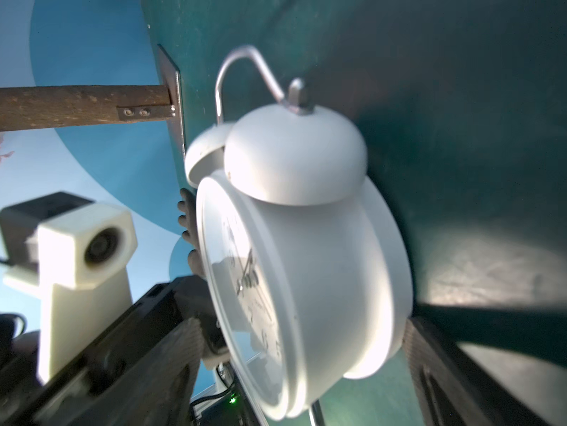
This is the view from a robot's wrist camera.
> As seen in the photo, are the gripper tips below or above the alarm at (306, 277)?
below
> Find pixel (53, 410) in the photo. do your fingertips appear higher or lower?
higher
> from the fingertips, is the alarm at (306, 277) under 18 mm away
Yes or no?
no
